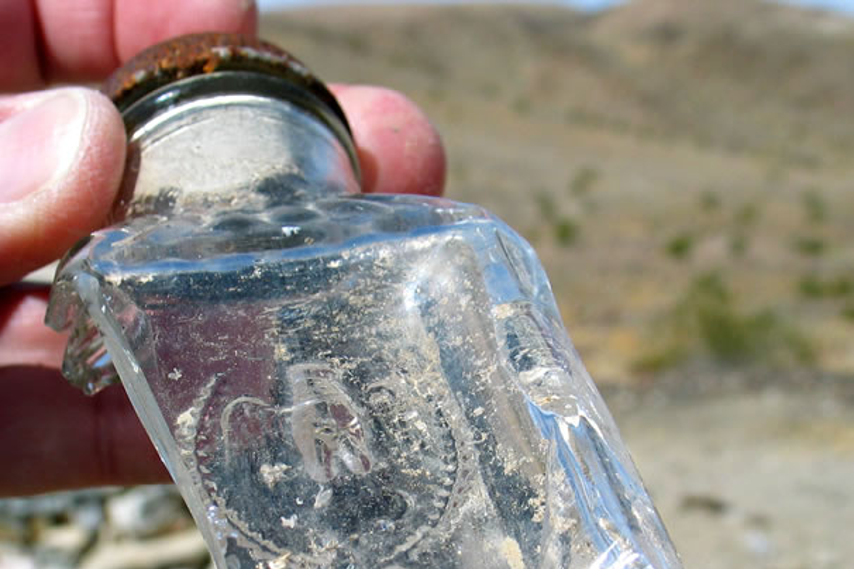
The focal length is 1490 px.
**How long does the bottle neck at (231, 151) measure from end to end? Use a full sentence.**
The estimate for the length of the bottle neck at (231, 151) is 2.5 cm.

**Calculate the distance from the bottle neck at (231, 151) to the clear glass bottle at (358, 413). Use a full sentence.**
distance from the bottle neck at (231, 151) to the clear glass bottle at (358, 413) is roughly 3.3 cm

